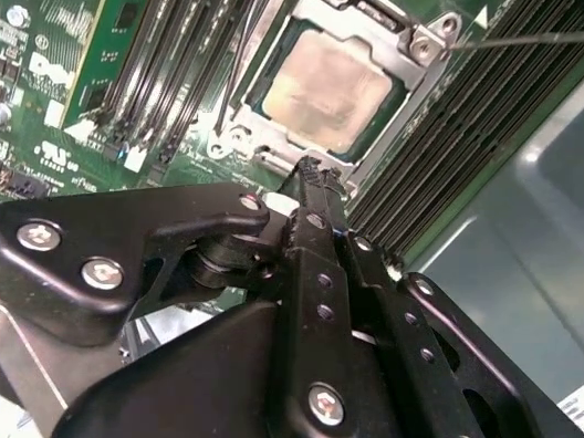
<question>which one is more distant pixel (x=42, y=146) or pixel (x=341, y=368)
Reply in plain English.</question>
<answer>Pixel (x=42, y=146) lies farther out.</answer>
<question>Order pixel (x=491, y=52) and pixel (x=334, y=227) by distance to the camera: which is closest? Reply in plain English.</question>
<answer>The closer one is pixel (x=334, y=227).</answer>
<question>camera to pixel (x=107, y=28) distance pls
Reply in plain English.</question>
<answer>Depth: 14.7 centimetres.</answer>
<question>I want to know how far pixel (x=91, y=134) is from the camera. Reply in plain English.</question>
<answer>The depth is 19.5 centimetres.</answer>
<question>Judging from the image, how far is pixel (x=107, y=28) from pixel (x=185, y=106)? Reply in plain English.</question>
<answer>4.7 centimetres or so.</answer>
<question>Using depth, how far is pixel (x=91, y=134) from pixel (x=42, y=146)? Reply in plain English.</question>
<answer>About 2.5 centimetres, straight-line.</answer>
